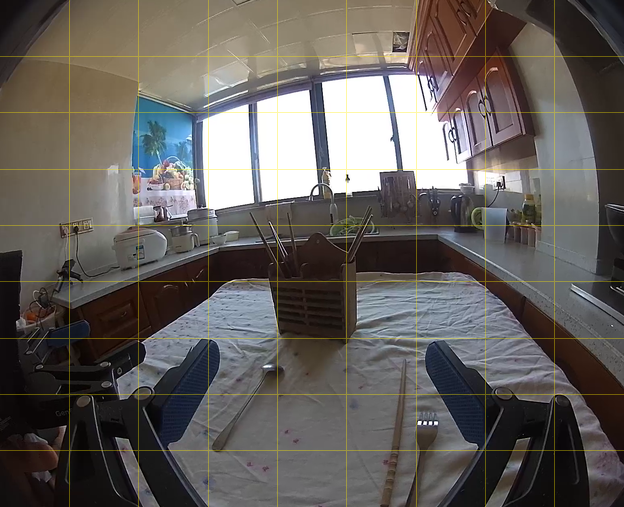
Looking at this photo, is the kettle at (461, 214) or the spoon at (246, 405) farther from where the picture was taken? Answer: The kettle.
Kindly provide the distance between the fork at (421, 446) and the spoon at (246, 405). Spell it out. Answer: Twenty-two centimetres.
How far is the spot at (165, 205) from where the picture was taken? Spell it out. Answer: One hundred ninety-six centimetres.
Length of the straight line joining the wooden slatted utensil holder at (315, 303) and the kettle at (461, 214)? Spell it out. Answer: One hundred twenty-seven centimetres.
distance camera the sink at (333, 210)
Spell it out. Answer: One hundred eighty-four centimetres.
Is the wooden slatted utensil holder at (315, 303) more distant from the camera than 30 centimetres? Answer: Yes.
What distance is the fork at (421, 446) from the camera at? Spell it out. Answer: Seventeen centimetres.
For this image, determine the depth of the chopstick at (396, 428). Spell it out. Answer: Twenty-one centimetres.
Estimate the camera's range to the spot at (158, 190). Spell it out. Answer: One hundred eighty-seven centimetres.
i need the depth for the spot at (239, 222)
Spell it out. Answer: Two hundred twenty-three centimetres.
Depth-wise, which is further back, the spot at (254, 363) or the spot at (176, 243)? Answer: The spot at (176, 243).
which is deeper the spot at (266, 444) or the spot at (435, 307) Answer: The spot at (435, 307).
